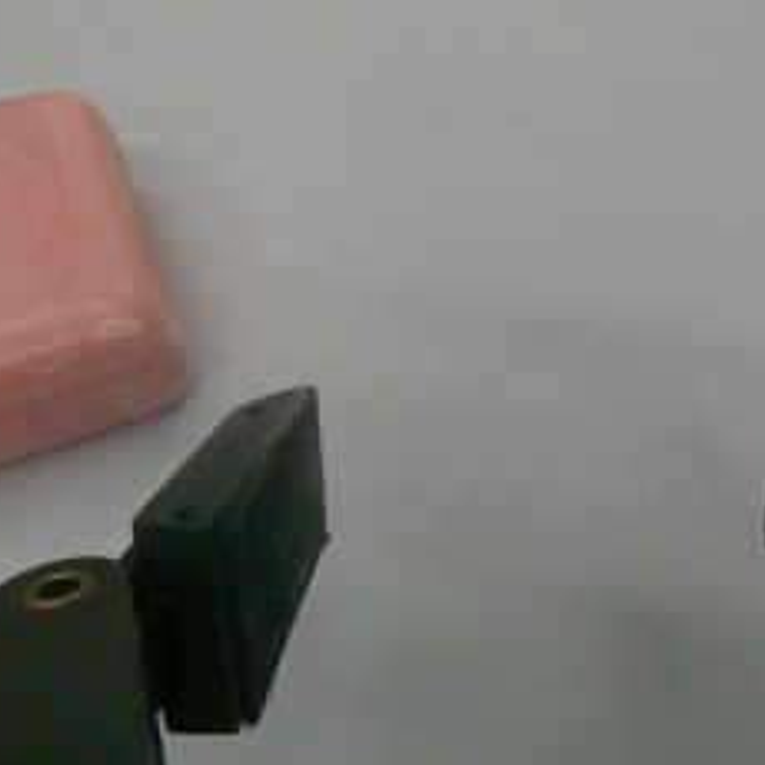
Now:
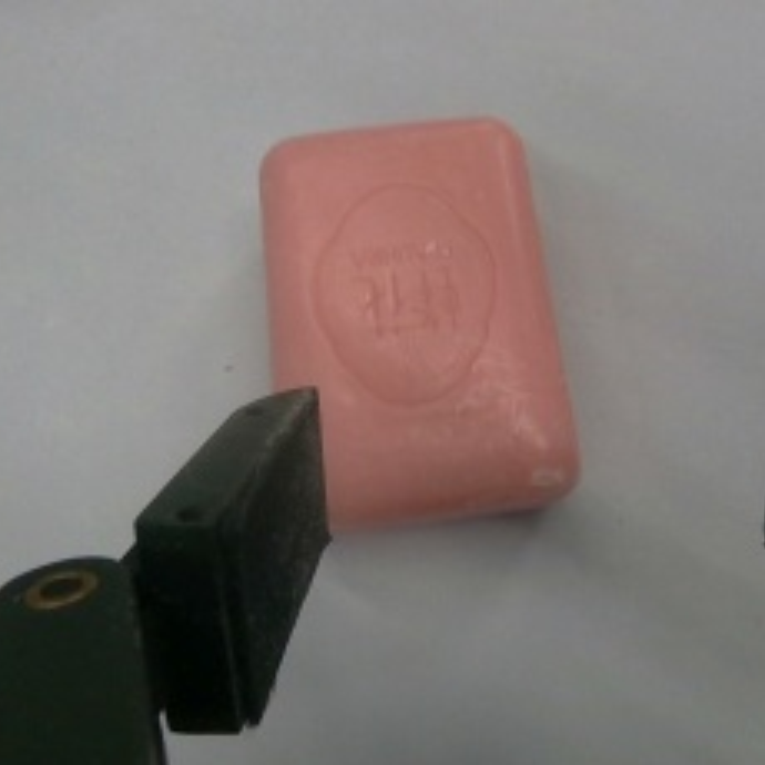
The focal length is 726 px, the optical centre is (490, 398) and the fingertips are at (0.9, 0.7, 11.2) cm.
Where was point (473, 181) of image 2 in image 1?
[40, 127]
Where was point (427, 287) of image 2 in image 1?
out of view
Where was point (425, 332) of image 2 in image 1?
out of view
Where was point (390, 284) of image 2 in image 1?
out of view
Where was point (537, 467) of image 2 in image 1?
[105, 318]
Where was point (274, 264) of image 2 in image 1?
out of view
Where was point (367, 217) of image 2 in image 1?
out of view
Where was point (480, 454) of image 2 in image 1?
[41, 318]
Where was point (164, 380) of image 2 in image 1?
out of view
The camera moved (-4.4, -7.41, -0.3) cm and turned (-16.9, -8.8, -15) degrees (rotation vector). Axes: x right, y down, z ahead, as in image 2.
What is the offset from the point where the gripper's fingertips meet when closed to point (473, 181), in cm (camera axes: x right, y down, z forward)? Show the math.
Same point in image 1: (40, 127)
Lens distortion: small
Without the rotation = (40, 127) rotated by (16.9, 8.8, 15) degrees = (233, -233)
Disparity in y = -233 - 181 = -414 px
Pixels from centre = -233 - 398 = -631 px
Depth = (focal length * move down - pixels from centre * move ahead) / disparity = (726 * (-7.41) - (-631) * (-0.3)) / (-414) = (-5379.66 - 189.3) / (-414) = -5568.96 / (-414) = 13.5 cm
Right of the camera = (x - centre x) * depth / focal length = (473 - 490) * 13.5 / 726 = -0.3 cm
Down from the camera = (y - centre y) * depth / focal length = (181 - 398) * 13.5 / 726 = -4.0 cm
Offset = (right, down, depth) - fingertips = (-0.3, -4.0, 13.5) - (0.9, 0.7, 11.2) = (-1.2, -4.7, 2.3) cm
Between the fingers? no
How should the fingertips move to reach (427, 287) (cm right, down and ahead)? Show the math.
Same point in image 1: out of view, so can't triangulate
Depth by eye ~ 12.8 cm
Right of the camera = (x - centre x) * depth / focal length = (427 - 490) * 12.8 / 726 = -1.1 cm
Down from the camera = (y - centre y) * depth / focal length = (287 - 398) * 12.8 / 726 = -2.0 cm
Offset = (right, down, depth) - fingertips = (-1.1, -2.0, 12.8) - (0.9, 0.7, 11.2) = (-2.0, -2.7, 1.6) cm
Between the fingers? no
